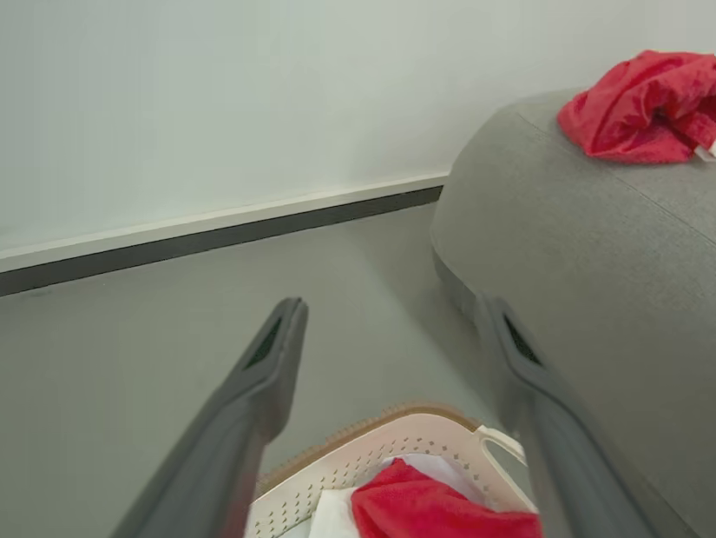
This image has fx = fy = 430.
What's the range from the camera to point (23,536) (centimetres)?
38.6 centimetres
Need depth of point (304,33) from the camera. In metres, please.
0.560 metres
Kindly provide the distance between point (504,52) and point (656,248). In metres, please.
0.527 metres
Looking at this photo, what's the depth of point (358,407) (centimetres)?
53.5 centimetres
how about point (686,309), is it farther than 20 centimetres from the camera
Yes
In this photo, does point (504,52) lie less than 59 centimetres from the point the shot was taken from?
No
